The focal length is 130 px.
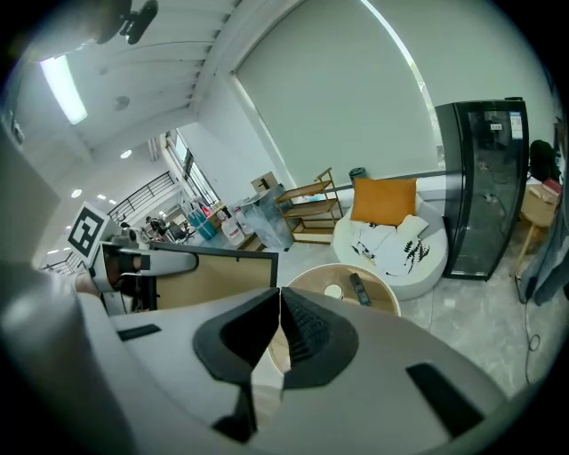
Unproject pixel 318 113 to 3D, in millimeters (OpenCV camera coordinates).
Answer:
(356, -1129, 1122)

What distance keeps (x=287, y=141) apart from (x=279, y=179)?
511 millimetres

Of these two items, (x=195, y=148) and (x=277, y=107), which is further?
(x=195, y=148)

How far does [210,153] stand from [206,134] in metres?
0.40

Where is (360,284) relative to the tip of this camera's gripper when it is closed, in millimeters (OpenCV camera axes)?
(347, 219, 412)

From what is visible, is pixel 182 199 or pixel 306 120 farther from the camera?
pixel 182 199

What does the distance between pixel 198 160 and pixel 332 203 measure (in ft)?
10.90

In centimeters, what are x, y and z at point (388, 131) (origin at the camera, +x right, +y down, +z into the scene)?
(92.5, -81.4, 87.3)

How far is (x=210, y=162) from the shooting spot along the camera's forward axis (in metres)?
2.56

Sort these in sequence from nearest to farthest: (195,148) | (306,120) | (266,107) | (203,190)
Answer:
(306,120), (266,107), (195,148), (203,190)

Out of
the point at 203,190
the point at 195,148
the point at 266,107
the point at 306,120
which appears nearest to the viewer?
the point at 306,120

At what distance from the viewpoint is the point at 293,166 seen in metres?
1.74

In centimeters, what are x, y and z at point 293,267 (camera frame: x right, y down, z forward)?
(11.4, 49.8, 149.0)

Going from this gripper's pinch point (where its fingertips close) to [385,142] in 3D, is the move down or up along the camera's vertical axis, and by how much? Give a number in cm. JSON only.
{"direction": "up", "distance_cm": 79.7}

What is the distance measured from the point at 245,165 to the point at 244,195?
2.326 feet

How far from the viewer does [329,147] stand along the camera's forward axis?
131.1 cm

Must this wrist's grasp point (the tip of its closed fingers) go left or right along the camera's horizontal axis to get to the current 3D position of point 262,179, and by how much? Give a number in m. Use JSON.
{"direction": "left", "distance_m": 0.294}

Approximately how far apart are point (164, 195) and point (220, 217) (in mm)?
5601

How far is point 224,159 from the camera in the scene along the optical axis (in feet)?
7.25

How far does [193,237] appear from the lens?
503.6 centimetres

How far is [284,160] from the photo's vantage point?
5.754 feet

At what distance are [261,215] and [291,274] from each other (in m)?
0.76

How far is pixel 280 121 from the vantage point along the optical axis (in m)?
1.41

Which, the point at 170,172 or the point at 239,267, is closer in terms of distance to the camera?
the point at 239,267

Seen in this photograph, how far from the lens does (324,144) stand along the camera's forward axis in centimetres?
131.2

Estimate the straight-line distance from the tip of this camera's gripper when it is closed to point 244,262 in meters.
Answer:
0.11

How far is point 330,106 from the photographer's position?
1013 millimetres
